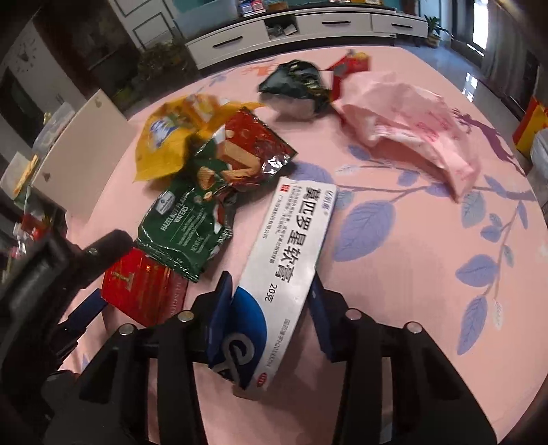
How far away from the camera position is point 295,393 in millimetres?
99

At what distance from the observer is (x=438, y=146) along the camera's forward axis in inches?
4.63

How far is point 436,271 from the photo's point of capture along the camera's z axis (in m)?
0.109

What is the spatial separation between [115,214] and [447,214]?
349 millimetres

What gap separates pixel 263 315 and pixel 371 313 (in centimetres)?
6.7

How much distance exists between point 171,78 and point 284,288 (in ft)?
5.806

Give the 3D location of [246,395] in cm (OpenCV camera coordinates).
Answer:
(-1.4, 9.5, 8.5)

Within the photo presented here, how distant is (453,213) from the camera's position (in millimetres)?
120

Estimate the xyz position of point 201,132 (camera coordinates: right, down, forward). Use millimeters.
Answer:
(-65, -84, 177)

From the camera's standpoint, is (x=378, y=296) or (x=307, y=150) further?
(x=307, y=150)

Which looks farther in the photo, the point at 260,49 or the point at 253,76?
the point at 260,49

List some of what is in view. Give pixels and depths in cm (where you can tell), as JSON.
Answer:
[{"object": "pink bag", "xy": [411, 127], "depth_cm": 12.4}, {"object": "green wafer wrapper", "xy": [184, 226], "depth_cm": 13.4}, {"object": "red wrapper", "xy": [253, 150], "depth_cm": 14.5}, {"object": "white TV cabinet", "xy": [295, 27]}, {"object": "dark bag", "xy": [295, 84], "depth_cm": 16.0}, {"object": "yellow snack bag", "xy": [164, 140], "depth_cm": 13.9}]

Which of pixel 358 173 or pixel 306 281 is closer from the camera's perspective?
pixel 306 281

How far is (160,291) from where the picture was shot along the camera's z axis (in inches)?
5.18

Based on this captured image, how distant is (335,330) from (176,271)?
0.101 metres

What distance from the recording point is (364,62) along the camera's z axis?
126mm

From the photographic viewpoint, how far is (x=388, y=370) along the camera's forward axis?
0.092m

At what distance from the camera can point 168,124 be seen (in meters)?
0.144
